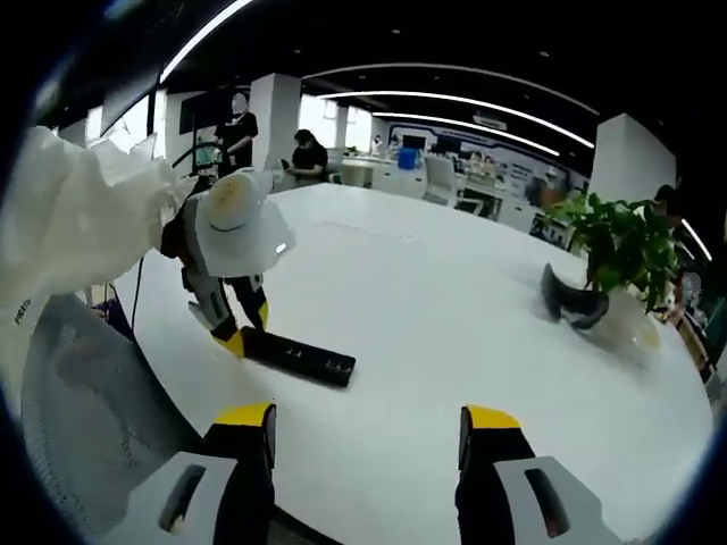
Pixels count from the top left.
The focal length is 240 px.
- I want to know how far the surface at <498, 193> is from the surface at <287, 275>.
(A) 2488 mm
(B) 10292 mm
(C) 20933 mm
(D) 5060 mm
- (A)
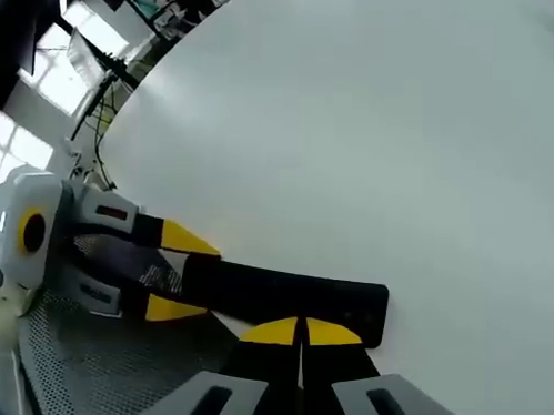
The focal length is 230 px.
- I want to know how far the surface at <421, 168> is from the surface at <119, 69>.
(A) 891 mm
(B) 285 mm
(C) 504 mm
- (A)
